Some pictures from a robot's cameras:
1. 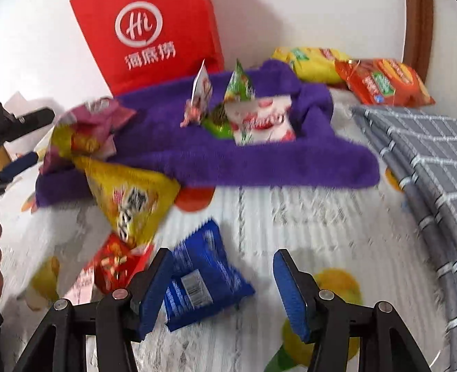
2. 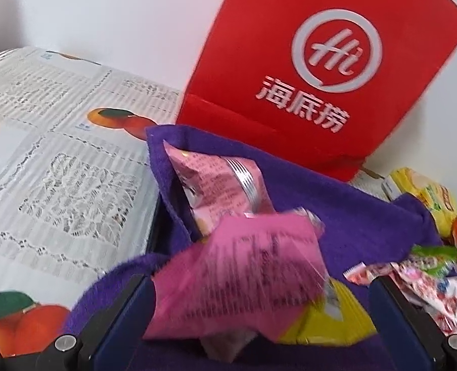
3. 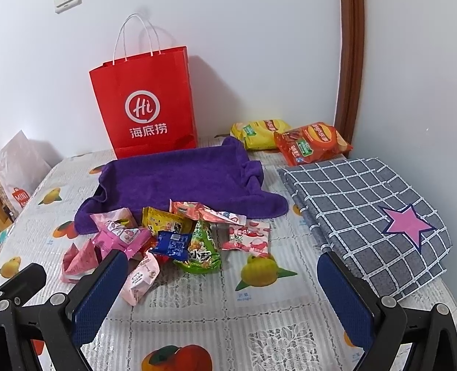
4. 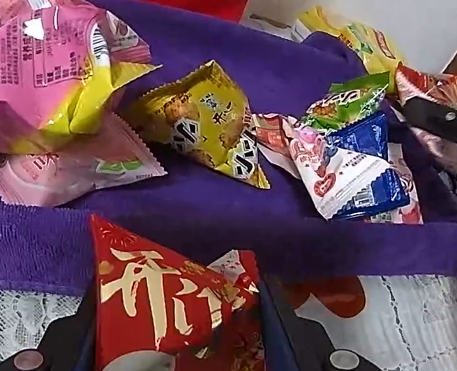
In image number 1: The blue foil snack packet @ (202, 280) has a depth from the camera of 111 mm.
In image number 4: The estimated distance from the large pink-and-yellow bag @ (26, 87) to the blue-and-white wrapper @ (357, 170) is 143 mm.
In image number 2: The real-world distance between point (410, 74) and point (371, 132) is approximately 79 mm.
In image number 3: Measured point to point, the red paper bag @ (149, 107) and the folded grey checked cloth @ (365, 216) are 500 mm apart.
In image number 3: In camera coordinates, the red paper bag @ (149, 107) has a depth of 480 mm.
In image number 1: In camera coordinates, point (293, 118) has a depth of 217 mm.
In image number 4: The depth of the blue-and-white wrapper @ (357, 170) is 176 mm.
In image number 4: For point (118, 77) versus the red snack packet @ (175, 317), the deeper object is point (118, 77).
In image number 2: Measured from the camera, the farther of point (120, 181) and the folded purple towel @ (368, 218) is the folded purple towel @ (368, 218).
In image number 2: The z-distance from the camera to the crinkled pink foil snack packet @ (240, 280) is 125 mm.
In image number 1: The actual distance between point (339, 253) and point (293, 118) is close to 151 mm.
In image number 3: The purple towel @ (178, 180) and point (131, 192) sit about 107 mm from each other.
